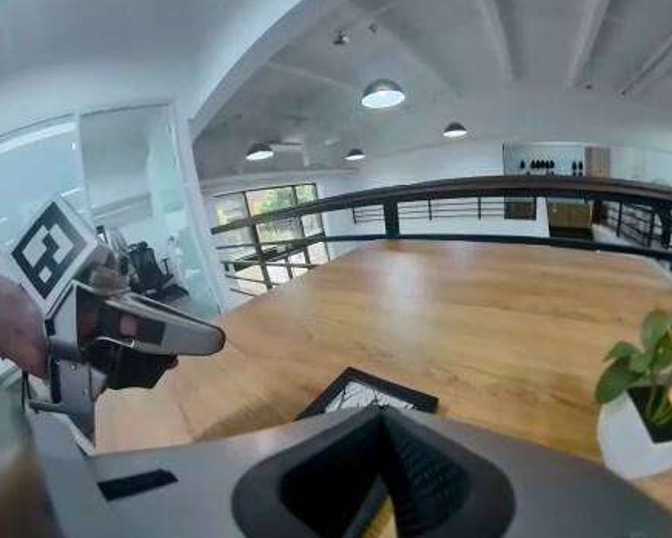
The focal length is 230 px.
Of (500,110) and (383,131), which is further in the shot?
(383,131)

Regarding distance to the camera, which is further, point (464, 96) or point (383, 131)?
point (383, 131)

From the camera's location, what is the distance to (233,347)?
378 mm

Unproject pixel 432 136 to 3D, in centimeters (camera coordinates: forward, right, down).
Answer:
(512.0, 225.9, -337.8)

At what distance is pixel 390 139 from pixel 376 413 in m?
6.648

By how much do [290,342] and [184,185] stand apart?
8.166ft

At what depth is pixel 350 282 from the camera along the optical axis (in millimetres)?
556

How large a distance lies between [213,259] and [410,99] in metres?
5.104

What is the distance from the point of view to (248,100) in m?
3.748

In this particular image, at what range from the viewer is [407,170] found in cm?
589.2

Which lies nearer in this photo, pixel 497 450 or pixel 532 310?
pixel 497 450

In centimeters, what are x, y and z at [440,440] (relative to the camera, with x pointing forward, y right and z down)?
(6.3, 3.4, 6.0)

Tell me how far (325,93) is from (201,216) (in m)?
3.487

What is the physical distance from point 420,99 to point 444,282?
582.7 centimetres

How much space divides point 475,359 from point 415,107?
6.277 m

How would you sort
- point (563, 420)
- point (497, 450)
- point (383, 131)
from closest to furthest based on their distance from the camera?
point (497, 450) < point (563, 420) < point (383, 131)

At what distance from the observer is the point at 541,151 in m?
4.064

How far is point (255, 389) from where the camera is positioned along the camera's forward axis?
27.1 cm

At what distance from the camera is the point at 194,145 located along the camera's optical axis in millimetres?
4007

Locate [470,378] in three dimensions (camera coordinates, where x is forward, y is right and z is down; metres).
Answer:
(0.204, 0.142, 0.117)

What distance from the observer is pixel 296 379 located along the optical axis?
271mm

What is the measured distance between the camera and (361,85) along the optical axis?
389.5 cm

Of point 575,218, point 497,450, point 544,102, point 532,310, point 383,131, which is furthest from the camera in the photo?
point 383,131
